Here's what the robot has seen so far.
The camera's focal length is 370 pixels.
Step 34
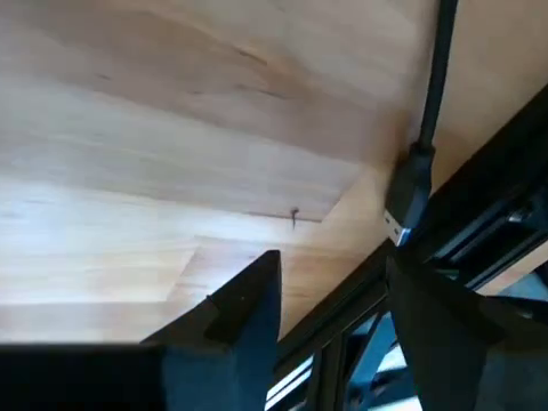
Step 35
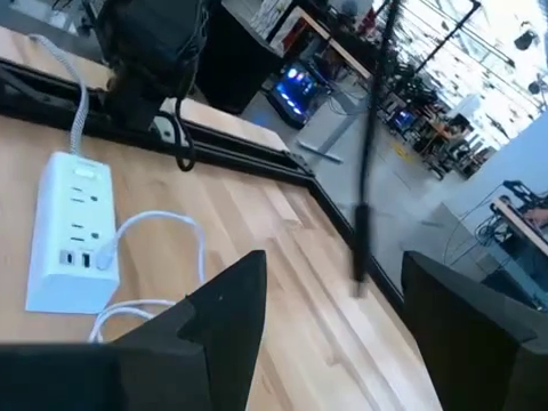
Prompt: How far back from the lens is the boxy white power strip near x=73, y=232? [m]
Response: 0.27 m.

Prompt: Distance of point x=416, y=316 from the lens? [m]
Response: 0.09 m.

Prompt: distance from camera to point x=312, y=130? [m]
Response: 3.67 m.

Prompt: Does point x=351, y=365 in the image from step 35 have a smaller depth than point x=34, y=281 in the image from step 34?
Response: No.

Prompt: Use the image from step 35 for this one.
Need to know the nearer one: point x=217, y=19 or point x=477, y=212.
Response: Point x=217, y=19.

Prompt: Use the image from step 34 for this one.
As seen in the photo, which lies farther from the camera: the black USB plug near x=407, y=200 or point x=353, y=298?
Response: Point x=353, y=298.

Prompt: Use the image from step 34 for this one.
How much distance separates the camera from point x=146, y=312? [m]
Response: 0.16 m.

